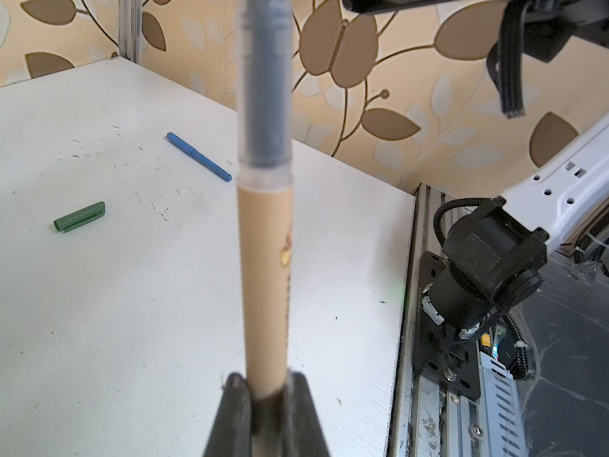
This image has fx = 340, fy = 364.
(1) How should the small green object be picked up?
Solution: Grip it gently across its narrow sides so it doesn't roll or slip away.
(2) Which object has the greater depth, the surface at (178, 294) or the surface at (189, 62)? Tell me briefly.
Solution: Farther: the surface at (189, 62)
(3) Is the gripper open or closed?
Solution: Closed around an object
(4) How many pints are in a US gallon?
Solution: There are 8 pints in a US gallon.
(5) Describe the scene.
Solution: A gripper holds a tan, pen-like object with a greyish top upright in front of the camera. Behind it is a white, slightly marked table with a small green piece and a slim blue piece lying on it. A white and black robot arm is mounted at the right, and the wall has leafy patterned wallpaper.
